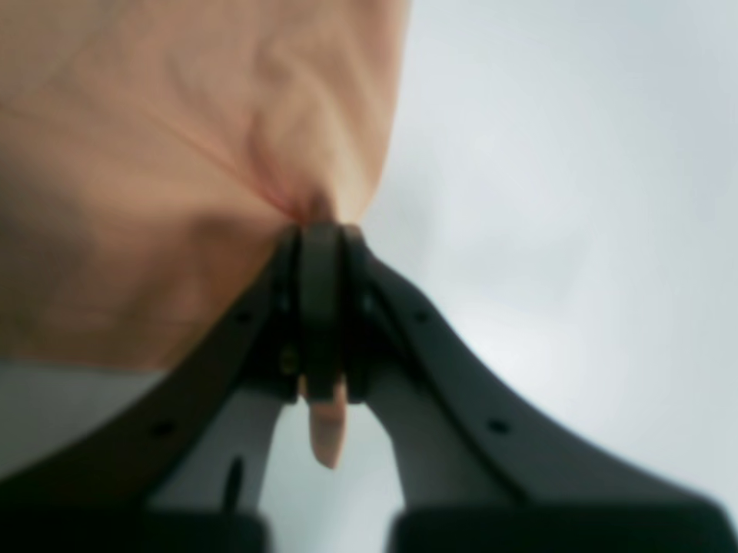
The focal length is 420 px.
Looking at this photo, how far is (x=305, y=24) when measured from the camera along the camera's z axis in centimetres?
13.6

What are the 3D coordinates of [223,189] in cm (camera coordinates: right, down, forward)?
(-4.5, -2.7, 12.7)

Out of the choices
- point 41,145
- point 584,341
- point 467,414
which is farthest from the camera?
point 584,341

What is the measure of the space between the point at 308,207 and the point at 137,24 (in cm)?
7.6

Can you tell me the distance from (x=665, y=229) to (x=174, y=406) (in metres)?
0.222

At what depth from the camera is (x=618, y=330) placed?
0.198m

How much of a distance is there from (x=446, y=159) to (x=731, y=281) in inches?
5.97

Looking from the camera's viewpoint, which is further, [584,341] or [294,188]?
[584,341]

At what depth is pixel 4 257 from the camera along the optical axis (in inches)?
4.49

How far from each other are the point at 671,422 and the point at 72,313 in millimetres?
250

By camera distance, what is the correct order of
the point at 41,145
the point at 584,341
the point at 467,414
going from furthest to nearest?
the point at 584,341
the point at 41,145
the point at 467,414

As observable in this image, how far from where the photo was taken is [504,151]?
0.186 meters

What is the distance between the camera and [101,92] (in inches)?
4.68

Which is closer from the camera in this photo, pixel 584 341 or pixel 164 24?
pixel 164 24

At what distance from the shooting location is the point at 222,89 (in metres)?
0.127

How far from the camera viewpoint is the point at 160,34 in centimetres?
12.3

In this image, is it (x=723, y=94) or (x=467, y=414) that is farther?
(x=723, y=94)

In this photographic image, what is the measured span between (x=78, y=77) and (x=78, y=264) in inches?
2.19

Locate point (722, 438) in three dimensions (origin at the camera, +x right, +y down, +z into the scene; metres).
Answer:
(0.166, 0.077, 0.211)

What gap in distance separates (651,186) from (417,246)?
0.379 feet

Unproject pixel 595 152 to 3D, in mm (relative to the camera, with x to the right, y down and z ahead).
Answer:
(100, -55, 196)

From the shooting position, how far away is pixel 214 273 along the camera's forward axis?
0.129 m

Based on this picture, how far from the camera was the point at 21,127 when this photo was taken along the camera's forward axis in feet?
0.372
